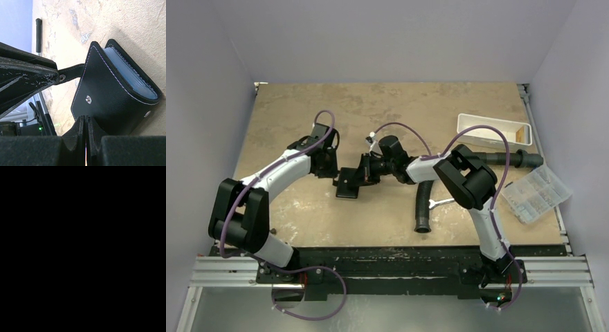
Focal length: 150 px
Estimate, in the real 3D scene, the distance from point column 40, row 81 to the tiny stud located at column 88, row 99.
Answer:
I get 5.0 centimetres.
Is it the case that point column 54, row 76 is closer to the camera than point column 33, row 39?
Answer:
yes
Estimate the camera's range to the thin closure strap located at column 72, row 71.
Answer:
The thin closure strap located at column 72, row 71 sits about 16.2 centimetres away.
is the tiny stud located at column 88, row 99 further away than 10 centimetres from cam
Answer:
yes
how far away is point column 33, row 39 from the thin closure strap located at column 72, row 71
Answer:
37.0 centimetres or so.
Find the distance between point column 63, row 60 and the camera.
Answer:
It's roughly 26.4 centimetres from the lens.
